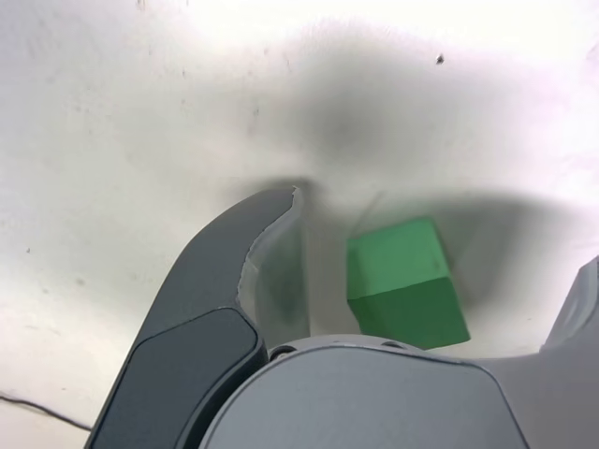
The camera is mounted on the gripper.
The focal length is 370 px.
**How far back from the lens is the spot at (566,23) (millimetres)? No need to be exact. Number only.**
114

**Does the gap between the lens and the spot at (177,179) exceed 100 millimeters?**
Yes

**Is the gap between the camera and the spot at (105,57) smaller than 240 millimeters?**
Yes

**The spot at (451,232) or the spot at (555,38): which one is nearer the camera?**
spot at (555,38)

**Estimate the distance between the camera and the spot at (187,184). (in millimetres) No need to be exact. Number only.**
162

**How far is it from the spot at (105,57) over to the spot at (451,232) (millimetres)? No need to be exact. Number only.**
156

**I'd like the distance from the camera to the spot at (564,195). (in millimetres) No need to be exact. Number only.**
148

